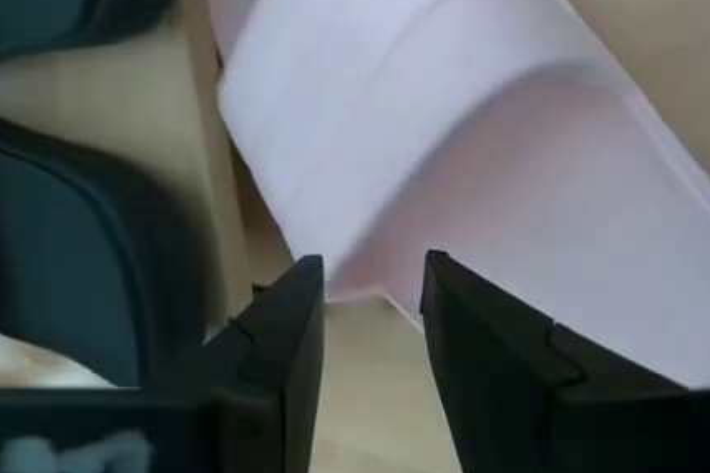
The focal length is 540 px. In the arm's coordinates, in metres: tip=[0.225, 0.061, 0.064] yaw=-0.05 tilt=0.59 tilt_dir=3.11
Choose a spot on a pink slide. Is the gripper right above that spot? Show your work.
Pink slide: at (447, 128)
Spot straight below the gripper: (479, 175)
Error right in the picture ≈ 0.007 m (as if seen from straight overhead; perspective puts the point's pixel left of the landing spot)
Error up in the picture ≈ 0.026 m
Picture right, in the arm's axes = (cos(yaw), sin(yaw)) = (cos(-0.05), sin(-0.05)) = (0.999, -0.050)
Picture up, in the arm's axes = (-sin(yaw), cos(yaw)) = (0.050, 0.999)
Move = error right × picture right + error up × picture up = 0.007 × (0.999, -0.050) + 0.026 × (0.050, 0.999) = (0.008, 0.026) m
Goal = tip + move = (0.225, 0.061) + (0.008, 0.026) = (0.233, 0.087) m
Length of the move = √(0.008² + 0.026²) = 0.027 m
Lined up (within 0.02 m)? 0.027 ≥ 0.02, so no
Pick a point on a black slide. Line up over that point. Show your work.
Black slide: at (48, 241)
Spot straight below the gripper: (479, 175)
Error right in the picture ≈ -0.130 m
Error up in the picture ≈ -0.032 m
Picture right, in the arm's axes = (cos(yaw), sin(yaw)) = (cos(-0.05), sin(-0.05)) = (0.999, -0.050)
Picture up, in the arm's axes = (-sin(yaw), cos(yaw)) = (0.050, 0.999)
Move = error right × picture right + error up × picture up = -0.130 × (0.999, -0.050) + (-0.032) × (0.050, 0.999) = (-0.131, -0.025) m
Goal = tip + move = (0.225, 0.061) + (-0.131, -0.025) = (0.094, 0.036) m
Length of the move = √((-0.131)² + (-0.025)²) = 0.133 m
Lined up before the move (within 0.02 m)? 0.133 ≥ 0.02, so no
